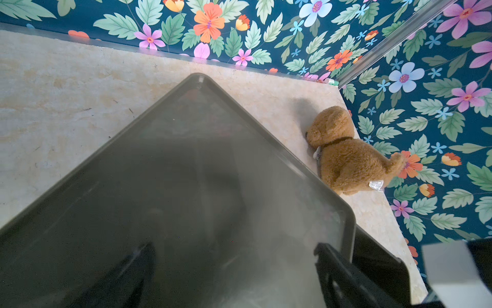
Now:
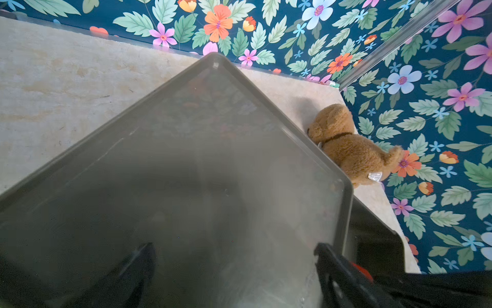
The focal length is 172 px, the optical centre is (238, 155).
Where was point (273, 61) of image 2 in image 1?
[269, 60]
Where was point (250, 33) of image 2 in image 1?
[244, 32]
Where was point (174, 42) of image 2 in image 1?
[162, 44]
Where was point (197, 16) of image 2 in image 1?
[186, 15]
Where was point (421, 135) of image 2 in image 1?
[423, 135]
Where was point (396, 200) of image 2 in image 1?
[396, 201]
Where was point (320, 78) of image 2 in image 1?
[318, 76]
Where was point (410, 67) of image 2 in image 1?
[412, 64]
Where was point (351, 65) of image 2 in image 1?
[351, 61]
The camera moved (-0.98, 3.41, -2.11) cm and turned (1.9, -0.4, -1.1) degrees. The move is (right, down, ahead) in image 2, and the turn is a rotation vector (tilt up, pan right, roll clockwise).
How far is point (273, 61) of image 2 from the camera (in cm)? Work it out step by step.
Match in image 1: (269, 60)
Lens distortion: small, but non-square pixels can throw off triangulation
Estimated depth ≈ 57.0 cm
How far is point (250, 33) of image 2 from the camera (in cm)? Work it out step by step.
Match in image 1: (244, 32)
Lens distortion: small, but non-square pixels can throw off triangulation
Estimated depth ≈ 46.8 cm
